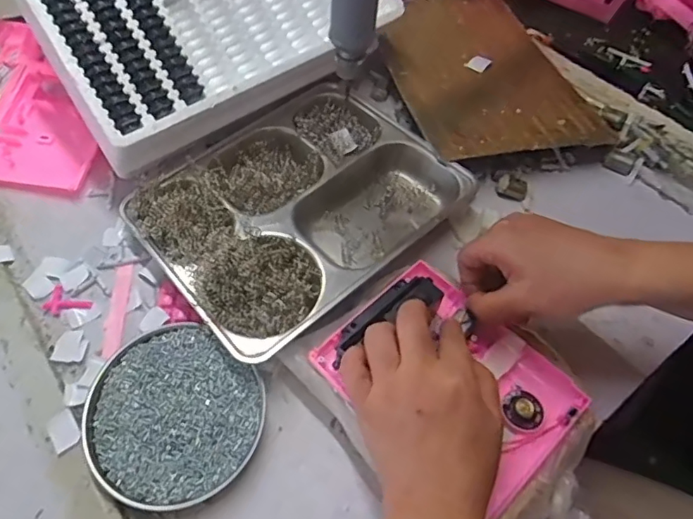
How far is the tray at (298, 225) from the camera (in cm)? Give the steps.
Opposite edges: (181, 295), (397, 124)
Actual span ≈ 26.5 cm
Span in the image = √((397 − 181)² + (295 − 124)²) = 275 px
Focal length ≈ 540 px
Depth = focal length × actual span / span in the image = 540 × 26.5 / 275 = 52.0 cm
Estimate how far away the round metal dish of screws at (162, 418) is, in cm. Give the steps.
Opposite edges: (174, 324), (173, 511)
Actual span ≈ 14.7 cm
Span in the image = √((174 − 173)² + (511 − 324)²) = 187 px
Depth = focal length × actual span / span in the image = 540 × 14.7 / 187 = 42.4 cm
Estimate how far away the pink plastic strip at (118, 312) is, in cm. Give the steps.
Opposite edges: (126, 264), (107, 359)
Actual span ≈ 8.8 cm
Span in the image = √((126 − 107)² + (359 − 264)²) = 97 px
Depth = focal length × actual span / span in the image = 540 × 8.8 / 97 = 49.0 cm
